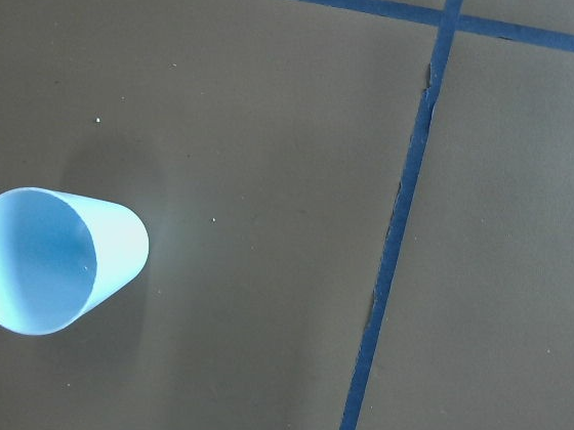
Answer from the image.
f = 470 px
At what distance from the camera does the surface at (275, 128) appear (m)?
0.308 m
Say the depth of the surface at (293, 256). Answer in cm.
31.0 cm
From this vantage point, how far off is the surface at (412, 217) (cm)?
29.8 cm
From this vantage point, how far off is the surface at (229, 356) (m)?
0.320 m
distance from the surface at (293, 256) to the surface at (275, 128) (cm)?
8.4 cm
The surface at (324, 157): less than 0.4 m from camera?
yes
